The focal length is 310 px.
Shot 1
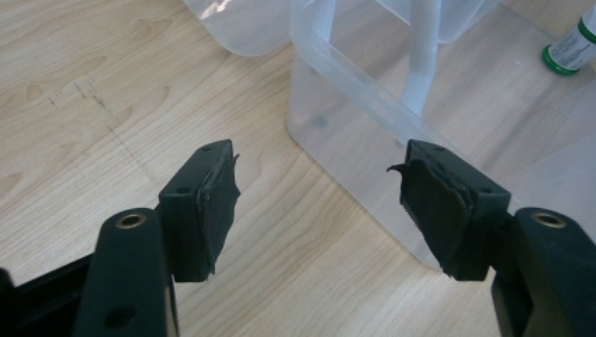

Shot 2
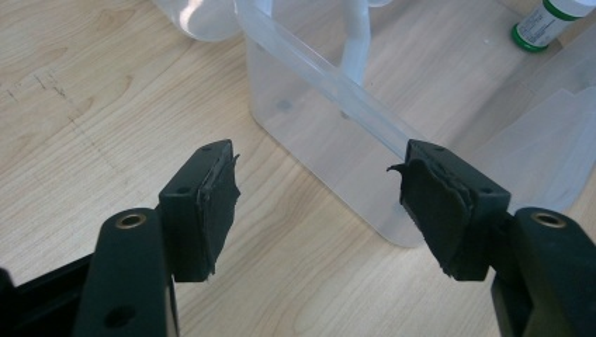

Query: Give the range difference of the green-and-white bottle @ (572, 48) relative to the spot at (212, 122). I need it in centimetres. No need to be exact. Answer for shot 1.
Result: 5
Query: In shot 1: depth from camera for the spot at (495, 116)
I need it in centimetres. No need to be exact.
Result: 27
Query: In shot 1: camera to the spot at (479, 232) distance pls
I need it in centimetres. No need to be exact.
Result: 8
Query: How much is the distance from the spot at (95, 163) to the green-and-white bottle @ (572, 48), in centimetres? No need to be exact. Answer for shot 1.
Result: 42
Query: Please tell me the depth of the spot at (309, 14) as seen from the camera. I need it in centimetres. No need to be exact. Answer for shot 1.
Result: 15
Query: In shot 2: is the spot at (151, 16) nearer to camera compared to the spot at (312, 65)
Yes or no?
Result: No.
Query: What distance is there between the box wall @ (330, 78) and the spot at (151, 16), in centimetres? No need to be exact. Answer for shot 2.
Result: 22
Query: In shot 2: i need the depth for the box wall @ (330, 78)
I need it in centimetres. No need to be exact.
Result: 14
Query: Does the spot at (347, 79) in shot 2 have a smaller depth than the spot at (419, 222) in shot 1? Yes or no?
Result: No.
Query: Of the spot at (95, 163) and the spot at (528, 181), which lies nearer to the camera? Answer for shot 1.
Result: spot at (95, 163)
